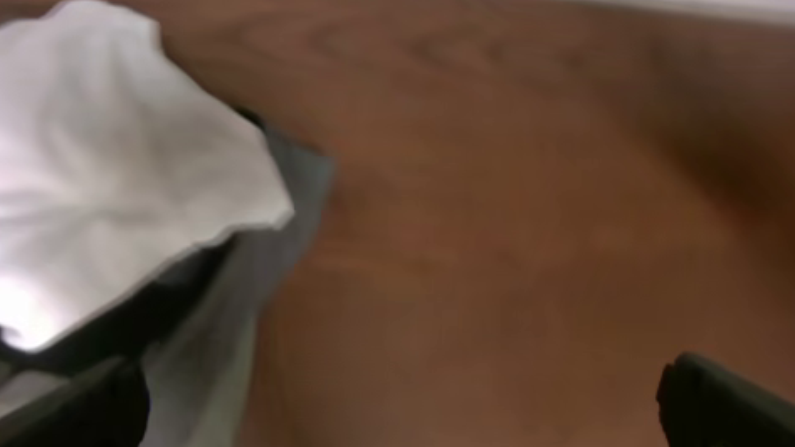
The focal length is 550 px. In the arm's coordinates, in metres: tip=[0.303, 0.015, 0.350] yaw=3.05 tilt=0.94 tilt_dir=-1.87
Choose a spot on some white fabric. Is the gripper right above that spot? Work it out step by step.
White fabric: pixel (63, 165)
Going straight down, the gripper lands at: (267, 439)
Error right in the image: about -0.137 m
Error up in the image: about 0.132 m
Image right, in the arm's axes = (cos(yaw), sin(yaw)) = (cos(3.05), sin(3.05)) = (-0.996, 0.091)
Image up, in the arm's axes = (-sin(yaw), cos(yaw)) = (-0.091, -0.996)
Move = error right * image right + error up * image up = -0.137 * (-0.996, 0.091) + 0.132 * (-0.091, -0.996) = (0.124, -0.144) m
Goal = tip + move = (0.303, 0.015) + (0.124, -0.144) = (0.427, -0.129) m
Length of the move = sqrt(0.124^2 + (-0.144)^2) = 0.190 m
Lined up (within 0.02 m)? 0.190 >= 0.02, so no
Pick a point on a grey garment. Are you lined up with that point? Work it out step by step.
Grey garment: pixel (190, 358)
Going straight down, the gripper lands at: (267, 439)
Error right in the image: about -0.057 m
Error up in the image: about 0.044 m
Image right, in the arm's axes = (cos(yaw), sin(yaw)) = (cos(3.05), sin(3.05)) = (-0.996, 0.091)
Image up, in the arm's axes = (-sin(yaw), cos(yaw)) = (-0.091, -0.996)
Move = error right * image right + error up * image up = -0.057 * (-0.996, 0.091) + 0.044 * (-0.091, -0.996) = (0.053, -0.049) m
Goal = tip + move = (0.303, 0.015) + (0.053, -0.049) = (0.356, -0.034) m
Length of the move = sqrt(0.053^2 + (-0.049)^2) = 0.072 m
Lined up (within 0.02 m)? 0.072 >= 0.02, so no
